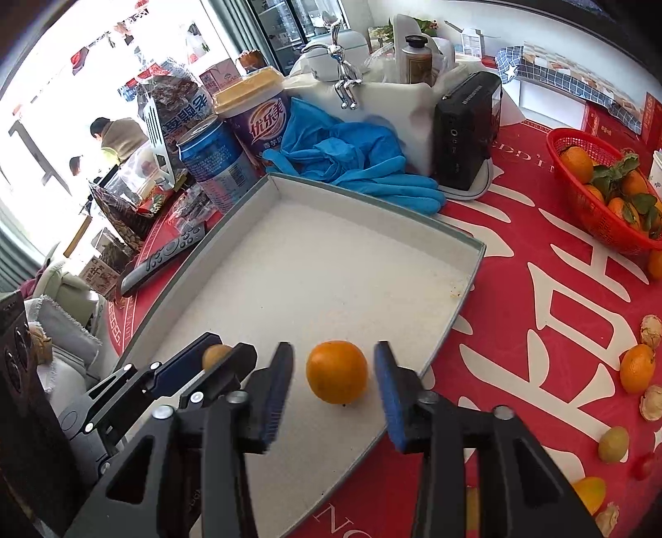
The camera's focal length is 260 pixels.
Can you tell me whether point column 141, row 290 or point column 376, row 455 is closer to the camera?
point column 376, row 455
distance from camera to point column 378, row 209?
178 millimeters
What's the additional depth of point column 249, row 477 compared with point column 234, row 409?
59 millimeters
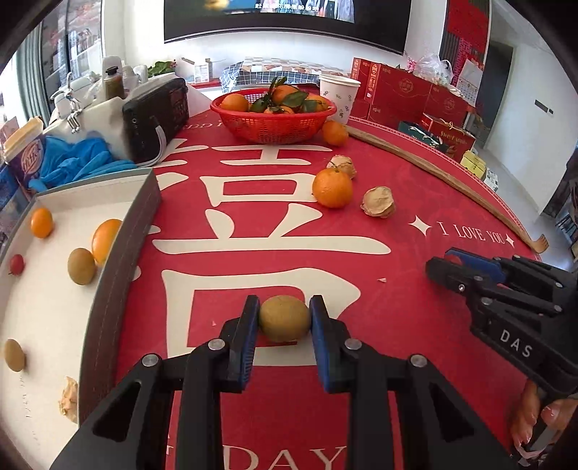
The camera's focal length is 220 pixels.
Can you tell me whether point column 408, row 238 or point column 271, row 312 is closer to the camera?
point column 271, row 312
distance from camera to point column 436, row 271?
132 millimeters
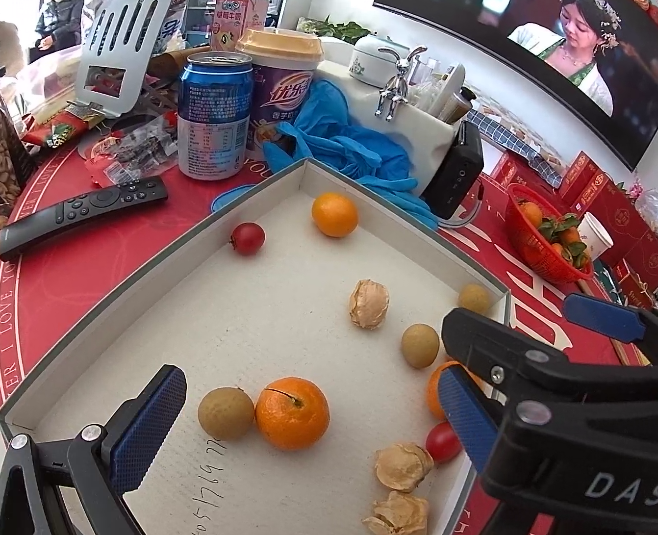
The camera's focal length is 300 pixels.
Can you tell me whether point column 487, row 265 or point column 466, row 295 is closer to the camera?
point column 466, row 295
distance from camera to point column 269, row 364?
160 millimeters
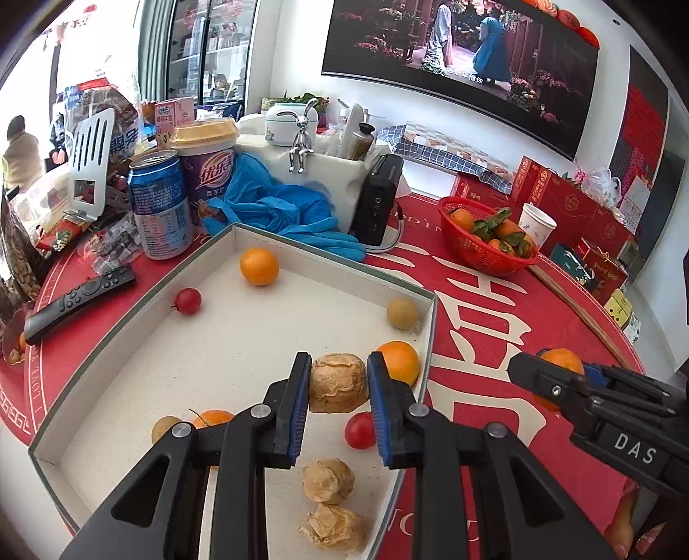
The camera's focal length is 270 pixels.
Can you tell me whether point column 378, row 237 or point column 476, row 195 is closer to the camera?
point column 378, row 237
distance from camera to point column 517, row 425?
167 millimeters
